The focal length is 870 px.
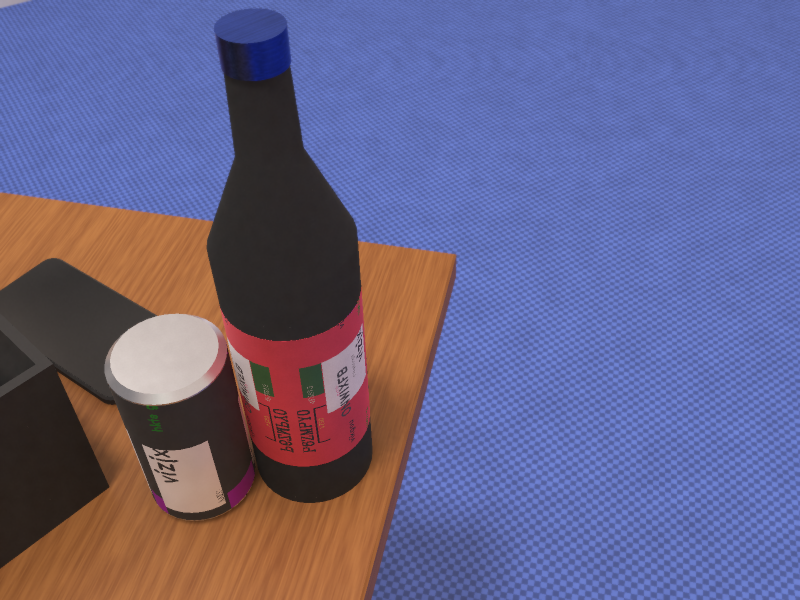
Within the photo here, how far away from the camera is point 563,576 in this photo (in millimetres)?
1312

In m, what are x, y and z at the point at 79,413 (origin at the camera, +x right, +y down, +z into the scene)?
(-0.220, 0.078, 0.596)

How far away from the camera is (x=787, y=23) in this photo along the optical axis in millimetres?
2513

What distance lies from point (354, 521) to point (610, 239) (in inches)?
56.40

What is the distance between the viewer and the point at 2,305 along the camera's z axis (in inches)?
26.00

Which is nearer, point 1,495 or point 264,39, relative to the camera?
point 264,39

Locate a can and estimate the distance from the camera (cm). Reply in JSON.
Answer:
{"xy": [183, 414], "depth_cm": 46.0}

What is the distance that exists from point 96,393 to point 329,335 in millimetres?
237

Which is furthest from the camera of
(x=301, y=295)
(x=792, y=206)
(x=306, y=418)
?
(x=792, y=206)

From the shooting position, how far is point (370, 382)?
2.003ft

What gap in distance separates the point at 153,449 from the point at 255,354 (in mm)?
88

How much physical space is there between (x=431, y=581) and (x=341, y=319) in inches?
37.92

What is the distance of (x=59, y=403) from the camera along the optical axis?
486 millimetres

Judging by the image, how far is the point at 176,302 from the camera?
2.201ft

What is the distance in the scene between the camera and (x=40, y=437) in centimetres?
48.8

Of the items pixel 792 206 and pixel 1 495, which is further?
pixel 792 206

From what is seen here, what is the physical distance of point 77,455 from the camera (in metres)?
0.517

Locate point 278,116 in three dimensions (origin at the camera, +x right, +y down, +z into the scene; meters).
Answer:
(-0.052, -0.079, 0.373)
